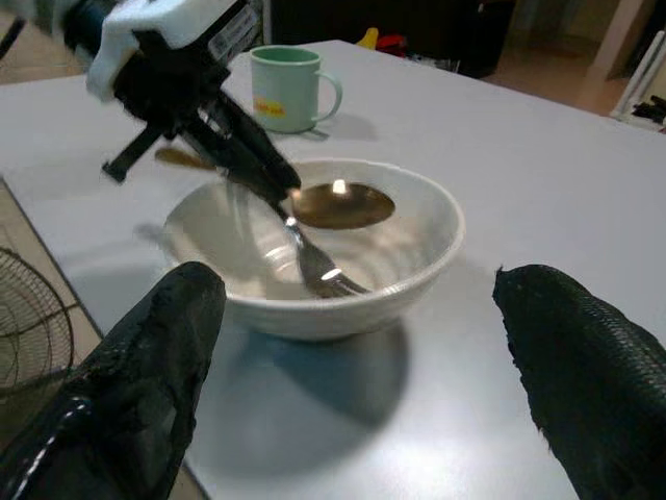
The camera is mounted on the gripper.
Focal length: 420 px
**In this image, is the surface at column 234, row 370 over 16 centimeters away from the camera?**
Yes

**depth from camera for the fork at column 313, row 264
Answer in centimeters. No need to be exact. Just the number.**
26

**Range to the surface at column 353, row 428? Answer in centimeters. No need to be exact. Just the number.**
21

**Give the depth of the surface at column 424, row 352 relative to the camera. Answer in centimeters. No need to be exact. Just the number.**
25

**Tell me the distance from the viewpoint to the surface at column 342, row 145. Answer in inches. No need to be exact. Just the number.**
19

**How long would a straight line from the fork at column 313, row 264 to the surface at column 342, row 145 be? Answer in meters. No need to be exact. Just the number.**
0.24

